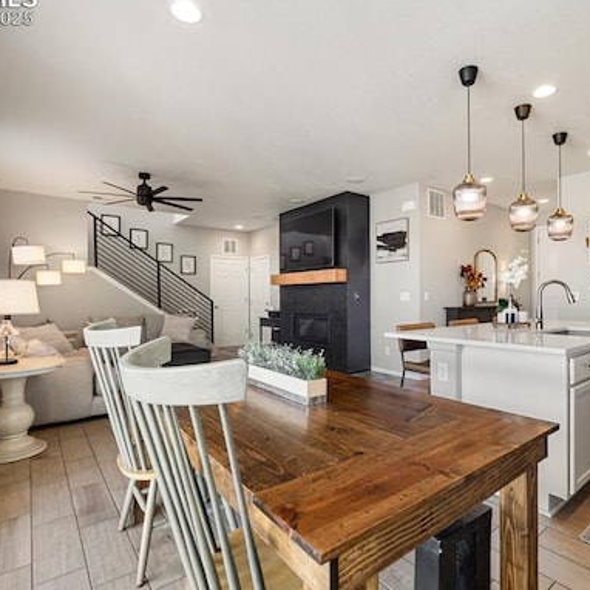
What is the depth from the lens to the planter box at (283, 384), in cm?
143.9
